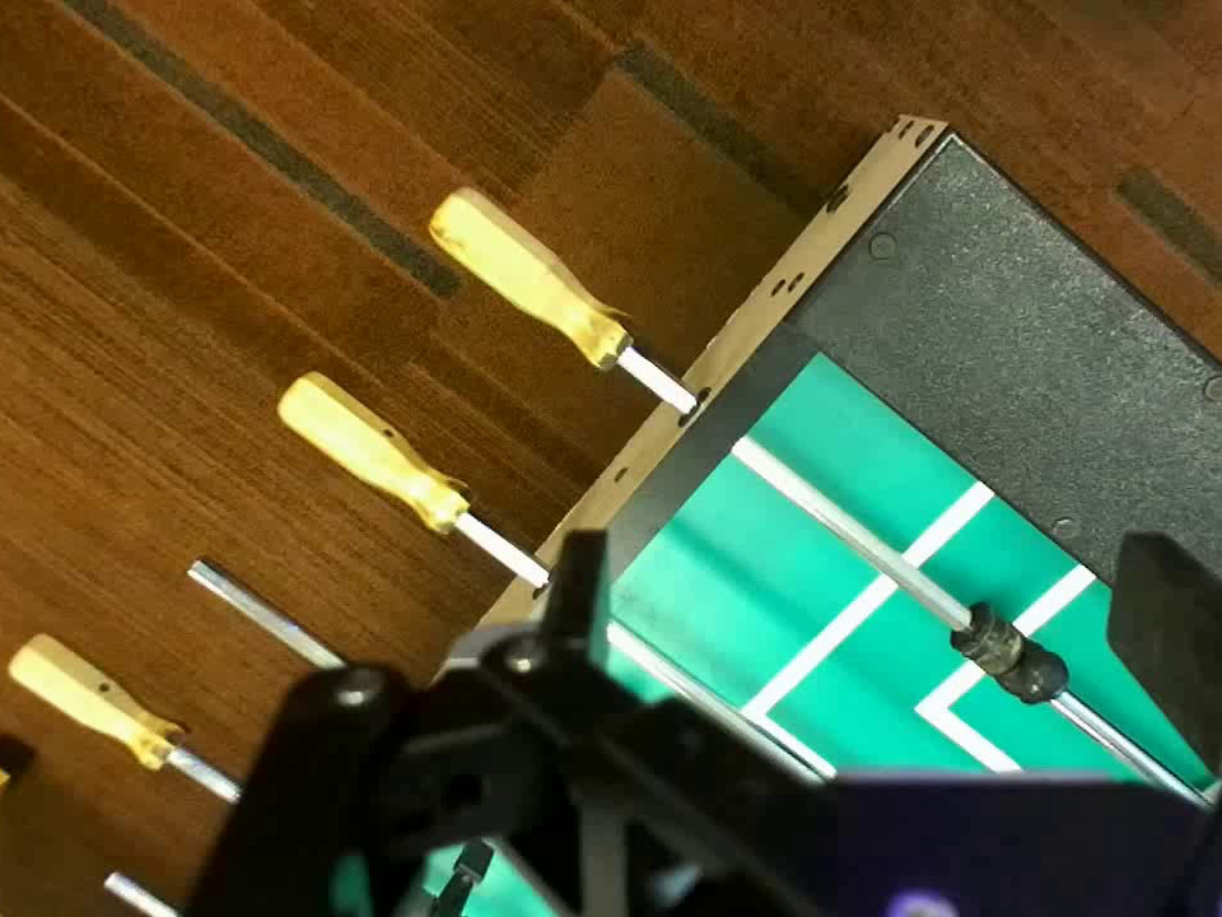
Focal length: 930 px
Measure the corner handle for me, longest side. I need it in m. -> 0.12 m
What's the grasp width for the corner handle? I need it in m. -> 0.04 m
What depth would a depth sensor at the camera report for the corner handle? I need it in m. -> 0.50 m
